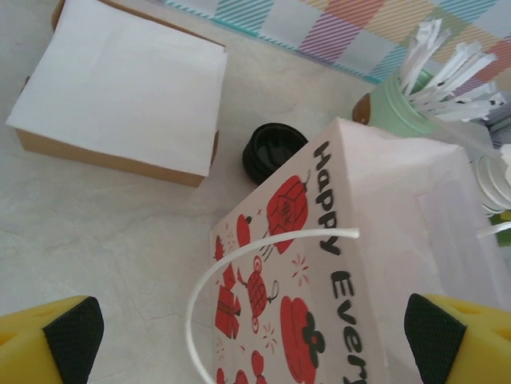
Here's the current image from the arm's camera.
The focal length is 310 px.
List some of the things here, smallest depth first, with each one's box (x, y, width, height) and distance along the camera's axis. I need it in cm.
white paper gift bag: [211, 119, 298, 265], 17.7 cm
brown cardboard box: [16, 0, 205, 187], 32.7 cm
white paper sheet: [7, 0, 220, 176], 35.8 cm
green cup: [352, 70, 85, 68], 43.6 cm
black round container: [243, 123, 64, 62], 44.3 cm

